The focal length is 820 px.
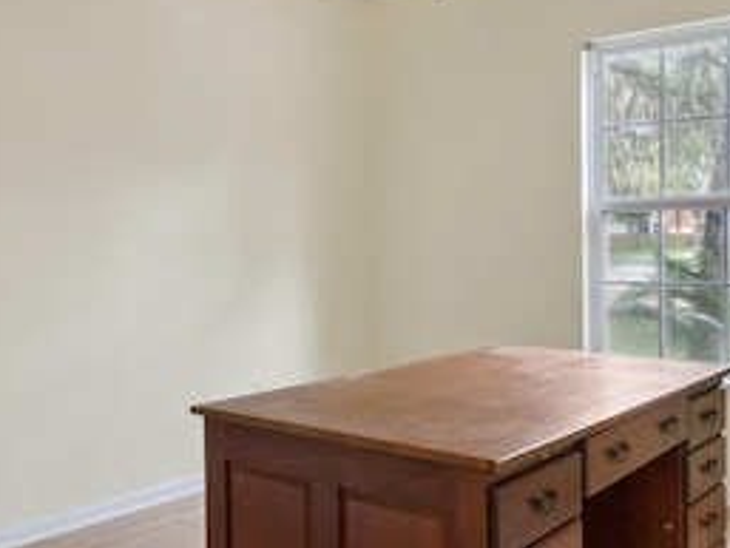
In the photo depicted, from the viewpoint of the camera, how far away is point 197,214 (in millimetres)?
3700

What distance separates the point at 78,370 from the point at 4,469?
0.46 metres

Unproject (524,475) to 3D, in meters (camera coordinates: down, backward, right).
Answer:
(0.35, -1.48, 0.27)

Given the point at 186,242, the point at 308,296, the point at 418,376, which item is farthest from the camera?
the point at 308,296

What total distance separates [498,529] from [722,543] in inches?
50.7

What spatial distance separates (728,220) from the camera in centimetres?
361

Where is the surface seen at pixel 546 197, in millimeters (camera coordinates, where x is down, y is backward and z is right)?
(-377, -4049, 864)

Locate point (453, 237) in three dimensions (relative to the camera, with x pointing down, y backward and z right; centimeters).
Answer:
(-20, -438, 45)

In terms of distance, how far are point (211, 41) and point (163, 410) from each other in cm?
171

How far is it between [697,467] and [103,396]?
2.21 meters

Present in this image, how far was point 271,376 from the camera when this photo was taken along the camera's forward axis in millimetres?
4128

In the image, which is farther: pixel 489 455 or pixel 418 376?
pixel 418 376

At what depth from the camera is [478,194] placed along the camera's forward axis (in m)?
4.28

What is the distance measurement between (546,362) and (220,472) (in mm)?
1078

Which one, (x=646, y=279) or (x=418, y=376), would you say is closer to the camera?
(x=418, y=376)

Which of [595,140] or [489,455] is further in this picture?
[595,140]

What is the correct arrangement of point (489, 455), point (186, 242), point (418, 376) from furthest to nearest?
point (186, 242), point (418, 376), point (489, 455)

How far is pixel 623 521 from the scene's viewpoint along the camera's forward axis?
223cm

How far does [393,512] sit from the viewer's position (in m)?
1.49

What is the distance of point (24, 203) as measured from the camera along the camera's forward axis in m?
2.99

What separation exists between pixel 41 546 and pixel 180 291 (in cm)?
119

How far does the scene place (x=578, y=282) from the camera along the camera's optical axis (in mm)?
3970

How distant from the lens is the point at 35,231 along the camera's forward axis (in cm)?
303
